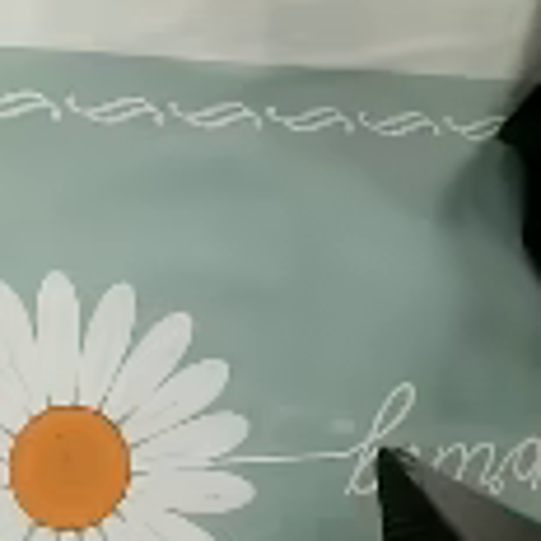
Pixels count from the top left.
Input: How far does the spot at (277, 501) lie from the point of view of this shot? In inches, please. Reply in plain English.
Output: From where the picture was taken, the spot at (277, 501) is about 14.0 inches away.
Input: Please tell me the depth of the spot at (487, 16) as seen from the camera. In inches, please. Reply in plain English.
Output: In camera coordinates, the spot at (487, 16) has a depth of 16.6 inches.
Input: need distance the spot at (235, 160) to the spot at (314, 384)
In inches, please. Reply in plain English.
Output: The real-world distance between the spot at (235, 160) and the spot at (314, 384) is approximately 3.1 inches.
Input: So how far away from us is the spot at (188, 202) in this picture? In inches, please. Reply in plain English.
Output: Relative to the camera, the spot at (188, 202) sits at a depth of 14.2 inches.
